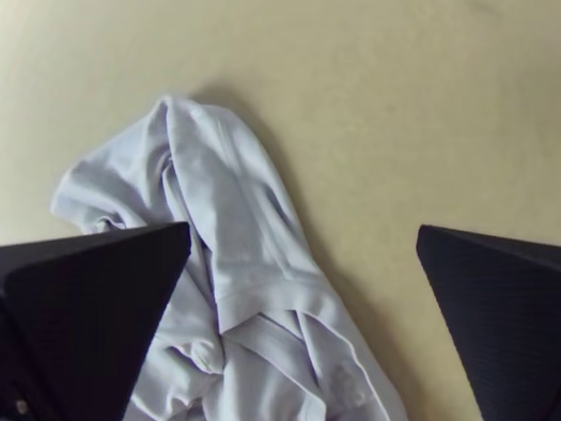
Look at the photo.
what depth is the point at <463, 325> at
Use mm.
82 mm
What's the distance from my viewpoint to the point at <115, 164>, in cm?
28.9 cm
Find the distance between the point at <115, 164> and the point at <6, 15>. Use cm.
33.8 cm
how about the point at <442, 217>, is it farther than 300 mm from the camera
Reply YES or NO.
NO
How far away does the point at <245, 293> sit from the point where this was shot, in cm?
25.6 cm
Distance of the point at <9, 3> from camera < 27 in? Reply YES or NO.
YES
